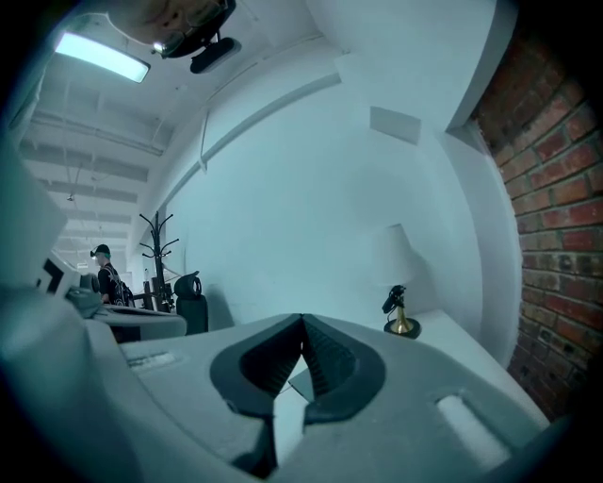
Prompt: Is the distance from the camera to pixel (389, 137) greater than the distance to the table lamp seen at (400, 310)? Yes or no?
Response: yes

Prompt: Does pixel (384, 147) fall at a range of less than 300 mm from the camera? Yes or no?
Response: no

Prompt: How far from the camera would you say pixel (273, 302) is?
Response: 746 mm

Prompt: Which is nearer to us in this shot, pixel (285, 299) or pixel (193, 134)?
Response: pixel (285, 299)

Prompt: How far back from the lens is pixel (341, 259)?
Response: 615 mm

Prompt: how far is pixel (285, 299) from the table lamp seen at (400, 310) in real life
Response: 531 mm

